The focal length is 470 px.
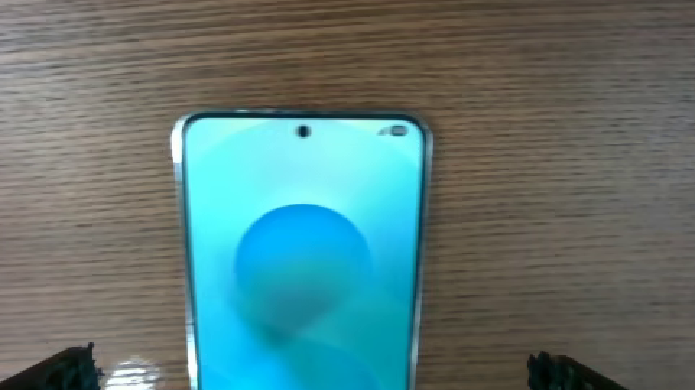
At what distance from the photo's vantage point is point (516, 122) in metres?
0.146

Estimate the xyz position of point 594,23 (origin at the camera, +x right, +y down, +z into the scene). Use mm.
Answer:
(72, -50, 141)

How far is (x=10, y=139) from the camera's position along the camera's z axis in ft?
0.438

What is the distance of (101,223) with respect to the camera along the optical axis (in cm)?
14.1

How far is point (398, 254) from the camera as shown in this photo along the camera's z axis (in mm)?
145

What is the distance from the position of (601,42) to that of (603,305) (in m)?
0.086

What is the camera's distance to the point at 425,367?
0.530 feet

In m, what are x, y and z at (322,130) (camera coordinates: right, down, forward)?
(-0.007, -0.018, 0.133)

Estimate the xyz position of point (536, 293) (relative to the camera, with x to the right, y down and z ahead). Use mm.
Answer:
(63, 33, 159)

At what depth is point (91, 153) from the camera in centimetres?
13.6

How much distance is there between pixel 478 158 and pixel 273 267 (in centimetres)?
7.2

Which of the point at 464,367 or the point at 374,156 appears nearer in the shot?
the point at 374,156

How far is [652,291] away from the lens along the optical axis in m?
0.162

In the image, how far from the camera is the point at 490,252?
6.07 inches

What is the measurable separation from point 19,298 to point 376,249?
0.116 meters

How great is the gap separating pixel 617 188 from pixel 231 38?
0.420ft

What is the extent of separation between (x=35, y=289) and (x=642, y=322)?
204mm

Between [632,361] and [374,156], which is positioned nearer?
[374,156]

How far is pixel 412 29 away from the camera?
0.137 meters

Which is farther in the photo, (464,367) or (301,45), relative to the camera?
(464,367)

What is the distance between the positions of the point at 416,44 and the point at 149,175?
0.290 feet
